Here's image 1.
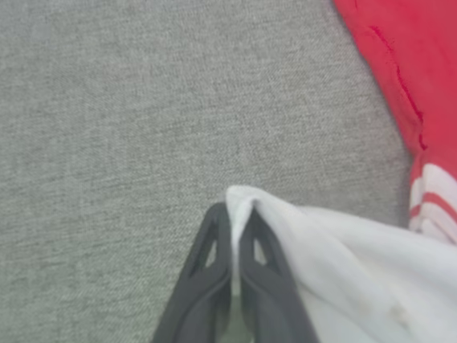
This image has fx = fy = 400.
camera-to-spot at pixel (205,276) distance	8 cm
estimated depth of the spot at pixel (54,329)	11 cm
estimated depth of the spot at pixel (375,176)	13 cm
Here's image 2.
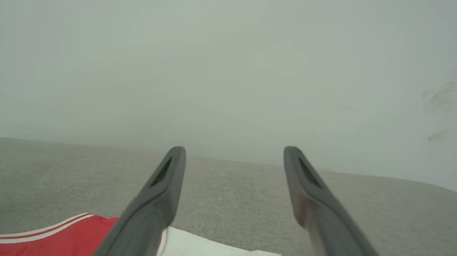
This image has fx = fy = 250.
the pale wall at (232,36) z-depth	54 cm
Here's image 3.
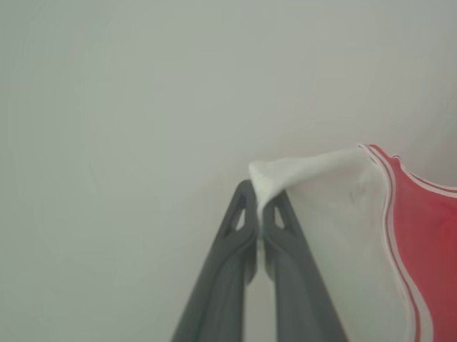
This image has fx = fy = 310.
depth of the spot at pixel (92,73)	30 cm
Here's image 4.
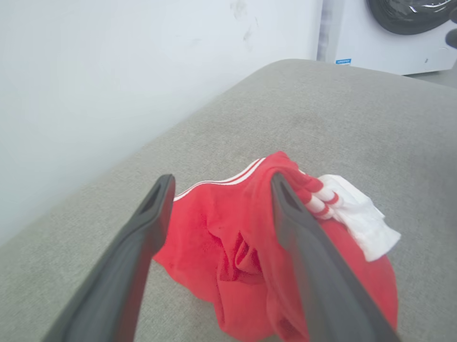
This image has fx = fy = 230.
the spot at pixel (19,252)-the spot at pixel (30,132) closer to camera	the spot at pixel (19,252)
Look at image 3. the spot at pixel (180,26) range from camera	29 cm
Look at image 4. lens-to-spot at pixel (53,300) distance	23 cm
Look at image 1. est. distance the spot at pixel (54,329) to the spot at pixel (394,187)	11 cm
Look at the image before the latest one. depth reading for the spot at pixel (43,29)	26 cm
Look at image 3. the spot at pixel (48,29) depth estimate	27 cm
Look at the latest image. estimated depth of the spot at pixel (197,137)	39 cm
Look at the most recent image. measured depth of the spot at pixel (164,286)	22 cm
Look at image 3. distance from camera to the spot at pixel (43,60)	27 cm
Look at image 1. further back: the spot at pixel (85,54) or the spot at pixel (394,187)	the spot at pixel (85,54)
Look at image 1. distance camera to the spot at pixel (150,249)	12 cm
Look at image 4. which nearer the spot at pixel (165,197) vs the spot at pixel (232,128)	the spot at pixel (165,197)
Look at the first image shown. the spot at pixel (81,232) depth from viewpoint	13 cm
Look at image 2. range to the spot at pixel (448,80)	49 cm
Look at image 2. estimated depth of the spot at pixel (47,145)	47 cm
